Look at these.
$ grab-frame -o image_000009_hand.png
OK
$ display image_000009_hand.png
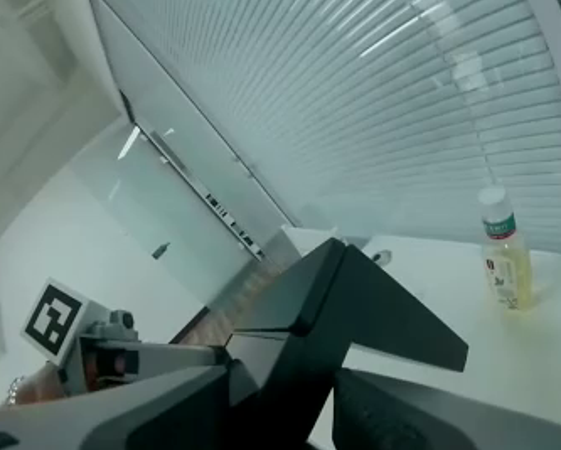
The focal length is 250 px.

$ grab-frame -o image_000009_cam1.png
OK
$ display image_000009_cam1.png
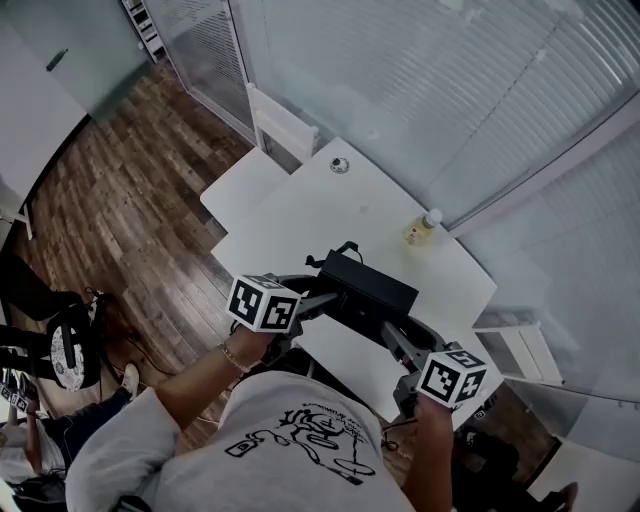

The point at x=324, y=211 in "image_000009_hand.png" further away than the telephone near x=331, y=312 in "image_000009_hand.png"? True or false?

true

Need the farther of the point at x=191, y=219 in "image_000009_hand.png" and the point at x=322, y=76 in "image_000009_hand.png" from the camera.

The point at x=191, y=219 in "image_000009_hand.png" is more distant.

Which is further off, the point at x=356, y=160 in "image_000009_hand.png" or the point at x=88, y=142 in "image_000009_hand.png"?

It would be the point at x=88, y=142 in "image_000009_hand.png".

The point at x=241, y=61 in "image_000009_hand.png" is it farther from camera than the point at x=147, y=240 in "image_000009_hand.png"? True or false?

false

